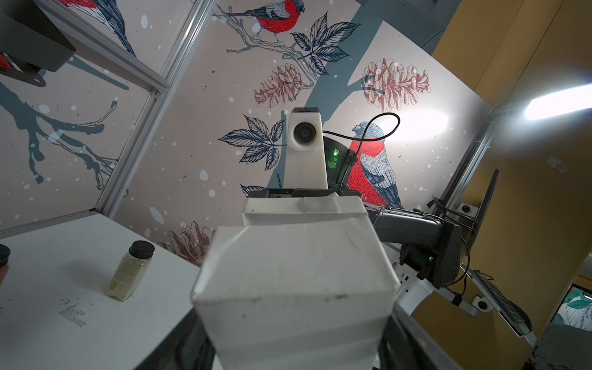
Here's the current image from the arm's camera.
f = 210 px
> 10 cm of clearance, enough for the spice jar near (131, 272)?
yes
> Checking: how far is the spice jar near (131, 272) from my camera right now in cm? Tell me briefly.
Roughly 41.6 cm from the viewpoint.
